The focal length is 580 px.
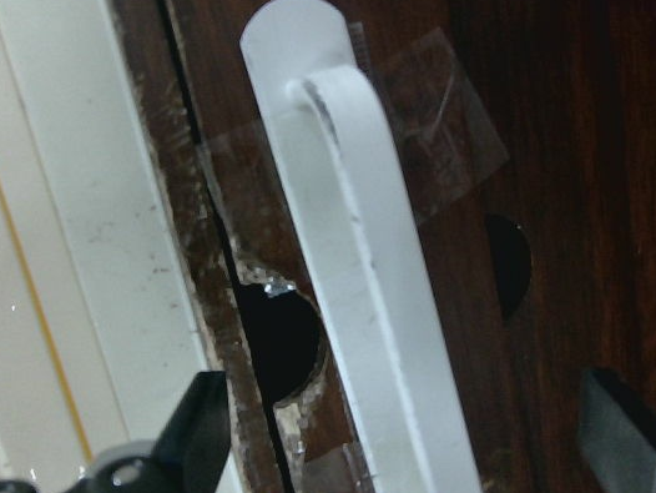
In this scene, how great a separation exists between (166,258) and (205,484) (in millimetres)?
74

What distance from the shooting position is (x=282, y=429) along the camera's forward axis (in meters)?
0.186

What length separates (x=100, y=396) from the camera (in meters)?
0.177

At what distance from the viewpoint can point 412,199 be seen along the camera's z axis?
18.5 centimetres

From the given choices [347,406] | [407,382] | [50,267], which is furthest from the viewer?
[347,406]

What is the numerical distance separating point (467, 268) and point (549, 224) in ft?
0.113

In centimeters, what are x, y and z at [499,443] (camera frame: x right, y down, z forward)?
(6.1, 7.0, 20.8)

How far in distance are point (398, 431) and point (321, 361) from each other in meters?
0.033

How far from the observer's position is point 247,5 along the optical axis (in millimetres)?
163

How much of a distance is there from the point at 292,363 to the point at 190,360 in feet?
0.102

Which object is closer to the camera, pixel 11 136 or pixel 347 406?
pixel 11 136

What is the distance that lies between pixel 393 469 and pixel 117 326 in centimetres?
9.1

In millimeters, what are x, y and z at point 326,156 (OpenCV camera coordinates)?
(0, -25, 161)

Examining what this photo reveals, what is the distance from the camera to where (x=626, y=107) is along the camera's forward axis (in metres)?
0.199

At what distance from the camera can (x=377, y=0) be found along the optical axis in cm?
17.2

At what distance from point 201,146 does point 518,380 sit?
13.4 cm

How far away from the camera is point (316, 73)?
15.1 centimetres

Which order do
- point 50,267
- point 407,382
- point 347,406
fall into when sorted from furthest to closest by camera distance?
1. point 347,406
2. point 50,267
3. point 407,382

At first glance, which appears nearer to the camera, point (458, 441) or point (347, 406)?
point (458, 441)

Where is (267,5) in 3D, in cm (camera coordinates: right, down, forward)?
(-1.7, -6.7, 16.3)

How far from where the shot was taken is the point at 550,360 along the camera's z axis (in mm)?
208

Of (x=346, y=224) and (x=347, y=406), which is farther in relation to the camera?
(x=347, y=406)

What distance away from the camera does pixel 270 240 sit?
17.5 centimetres
